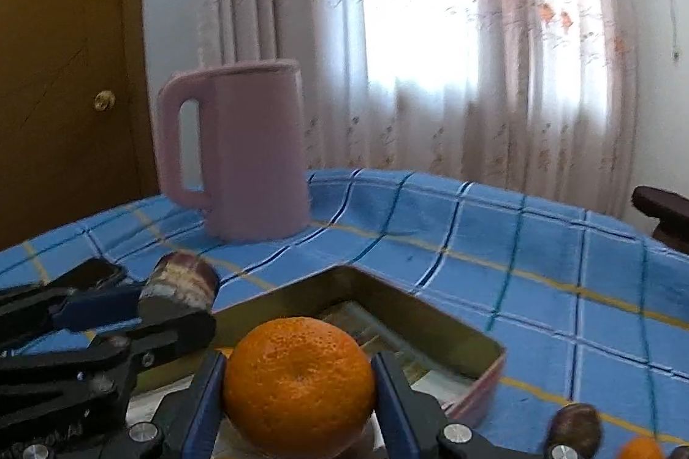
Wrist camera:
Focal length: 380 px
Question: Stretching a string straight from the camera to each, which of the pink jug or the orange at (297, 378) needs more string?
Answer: The pink jug

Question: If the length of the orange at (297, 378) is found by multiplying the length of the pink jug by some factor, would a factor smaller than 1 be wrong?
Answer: No

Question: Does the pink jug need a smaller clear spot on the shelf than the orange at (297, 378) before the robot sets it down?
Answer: No

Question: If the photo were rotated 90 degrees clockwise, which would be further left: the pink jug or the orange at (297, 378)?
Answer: The orange

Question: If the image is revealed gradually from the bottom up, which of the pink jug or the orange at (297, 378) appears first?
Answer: The orange

